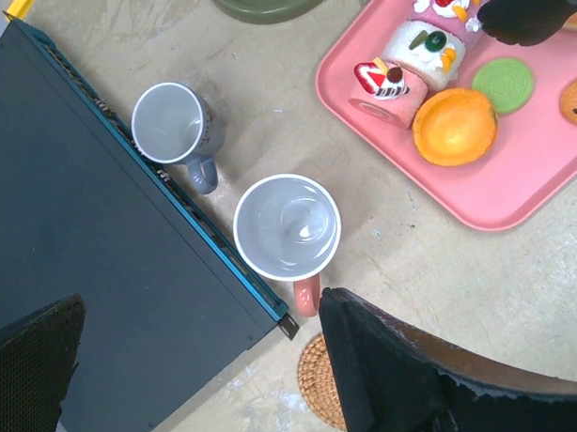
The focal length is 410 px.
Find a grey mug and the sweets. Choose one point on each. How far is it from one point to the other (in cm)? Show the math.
Grey mug: pixel (170, 123), depth ≈ 35.3 cm
Sweets: pixel (455, 127), depth ≈ 31.9 cm
Difference across the image ≈ 23.2 cm
Depth difference = 35.3 - 31.9 = 3.4 cm
Total distance = sqrt(difference across the image^2 + depth difference^2) = sqrt(23.2^2 + 3.4^2) = 23.4 cm
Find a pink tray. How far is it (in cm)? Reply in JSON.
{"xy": [502, 201], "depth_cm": 34.1}
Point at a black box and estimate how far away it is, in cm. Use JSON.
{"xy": [41, 245], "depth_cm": 45.7}
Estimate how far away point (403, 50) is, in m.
0.31
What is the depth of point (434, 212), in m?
0.36
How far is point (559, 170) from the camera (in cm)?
32.6
